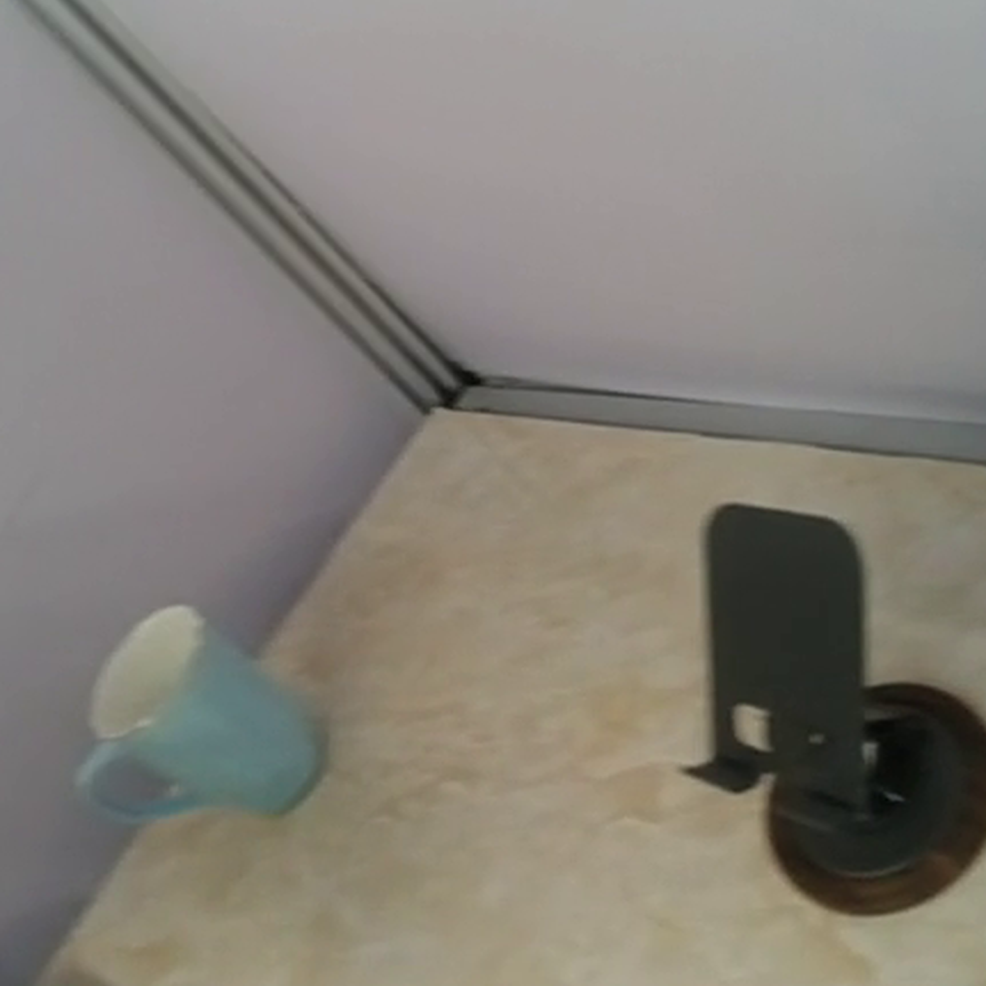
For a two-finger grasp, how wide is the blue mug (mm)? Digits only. 122
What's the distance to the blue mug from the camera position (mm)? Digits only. 574
